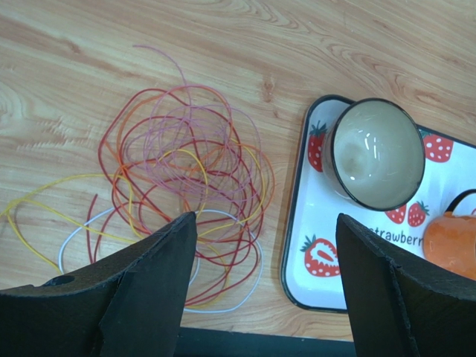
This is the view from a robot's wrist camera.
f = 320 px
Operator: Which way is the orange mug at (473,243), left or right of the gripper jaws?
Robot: Right
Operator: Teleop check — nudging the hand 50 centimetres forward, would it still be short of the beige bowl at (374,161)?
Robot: No
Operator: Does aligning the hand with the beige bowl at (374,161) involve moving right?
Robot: Yes
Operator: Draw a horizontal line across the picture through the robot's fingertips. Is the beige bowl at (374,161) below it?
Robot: No
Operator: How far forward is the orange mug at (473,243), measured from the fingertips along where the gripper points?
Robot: About 10.7 centimetres
